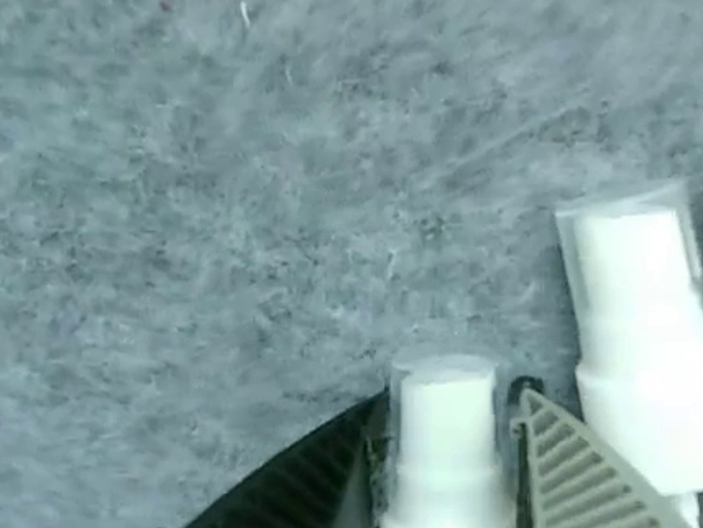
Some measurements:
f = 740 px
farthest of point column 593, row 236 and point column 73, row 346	point column 73, row 346
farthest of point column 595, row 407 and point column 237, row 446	point column 237, row 446
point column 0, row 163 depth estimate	121 mm
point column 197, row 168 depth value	116 mm
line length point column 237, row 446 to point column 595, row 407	59 mm
